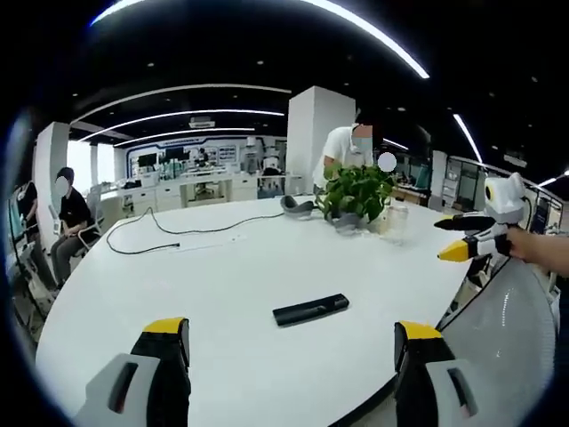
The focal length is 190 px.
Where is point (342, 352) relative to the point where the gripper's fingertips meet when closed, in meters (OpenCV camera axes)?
(0.081, 0.149, 0.123)

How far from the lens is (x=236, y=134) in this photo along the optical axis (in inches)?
174.27

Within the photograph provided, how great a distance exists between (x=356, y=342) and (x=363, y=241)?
44.3 cm

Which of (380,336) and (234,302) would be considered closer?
(380,336)

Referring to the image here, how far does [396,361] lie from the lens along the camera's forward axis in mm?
70

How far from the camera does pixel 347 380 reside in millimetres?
198

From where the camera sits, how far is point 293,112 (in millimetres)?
3054

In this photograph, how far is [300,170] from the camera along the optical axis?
10.361ft

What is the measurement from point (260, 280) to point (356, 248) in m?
0.34

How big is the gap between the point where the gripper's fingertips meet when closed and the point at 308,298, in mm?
272

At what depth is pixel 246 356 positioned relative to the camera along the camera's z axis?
23.6cm

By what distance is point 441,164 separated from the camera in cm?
430.3

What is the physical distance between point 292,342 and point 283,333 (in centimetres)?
2.6

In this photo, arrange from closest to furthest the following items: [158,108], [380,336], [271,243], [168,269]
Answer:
1. [380,336]
2. [168,269]
3. [271,243]
4. [158,108]

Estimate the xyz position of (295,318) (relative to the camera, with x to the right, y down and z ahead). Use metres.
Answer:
(0.002, 0.161, 0.310)

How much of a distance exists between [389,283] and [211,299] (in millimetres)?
425

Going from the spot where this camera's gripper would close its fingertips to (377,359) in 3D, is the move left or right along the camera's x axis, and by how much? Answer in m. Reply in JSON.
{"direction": "right", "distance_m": 0.136}

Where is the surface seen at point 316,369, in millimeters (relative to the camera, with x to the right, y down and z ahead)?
(32, 208, 220)

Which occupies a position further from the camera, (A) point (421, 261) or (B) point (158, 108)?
(B) point (158, 108)

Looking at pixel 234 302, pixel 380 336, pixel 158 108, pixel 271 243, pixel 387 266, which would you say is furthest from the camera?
pixel 158 108

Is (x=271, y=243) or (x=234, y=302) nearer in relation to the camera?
(x=234, y=302)

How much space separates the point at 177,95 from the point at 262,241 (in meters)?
3.78

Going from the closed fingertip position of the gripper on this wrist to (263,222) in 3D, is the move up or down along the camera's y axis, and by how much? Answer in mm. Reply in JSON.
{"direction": "up", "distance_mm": 76}

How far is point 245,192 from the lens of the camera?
8.698 ft

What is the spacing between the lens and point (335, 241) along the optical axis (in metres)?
0.65

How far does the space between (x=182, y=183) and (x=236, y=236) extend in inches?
80.35

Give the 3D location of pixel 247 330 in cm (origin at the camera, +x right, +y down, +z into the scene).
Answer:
(-8.1, 17.7, 28.7)
